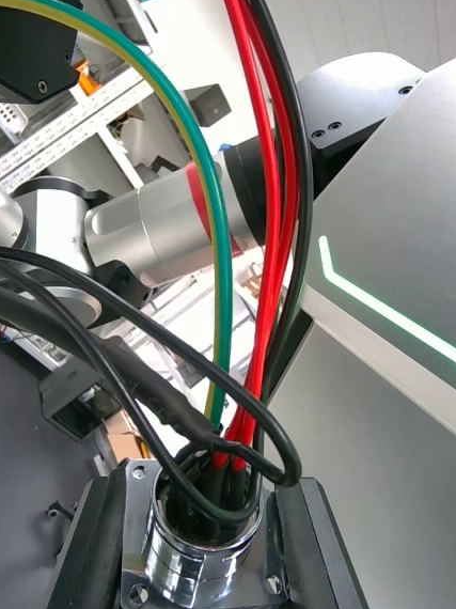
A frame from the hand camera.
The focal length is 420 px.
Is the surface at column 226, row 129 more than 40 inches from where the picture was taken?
Yes
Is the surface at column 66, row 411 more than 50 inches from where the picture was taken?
Yes
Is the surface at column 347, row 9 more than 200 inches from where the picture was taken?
No
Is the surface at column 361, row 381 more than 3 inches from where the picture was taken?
Yes
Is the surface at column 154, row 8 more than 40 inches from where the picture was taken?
Yes
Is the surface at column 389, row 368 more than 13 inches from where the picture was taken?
No
